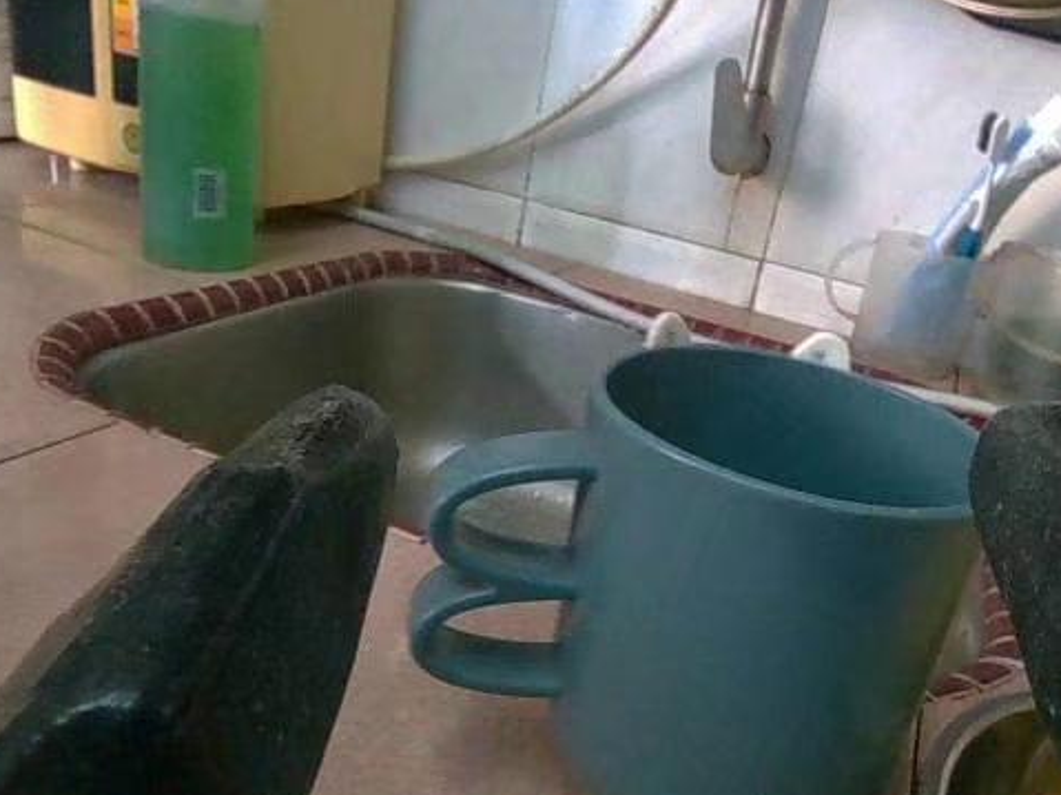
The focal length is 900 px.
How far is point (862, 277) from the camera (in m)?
0.623
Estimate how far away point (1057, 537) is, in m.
0.084
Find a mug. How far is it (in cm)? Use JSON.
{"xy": [767, 559], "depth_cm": 15.1}
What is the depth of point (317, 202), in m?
0.680
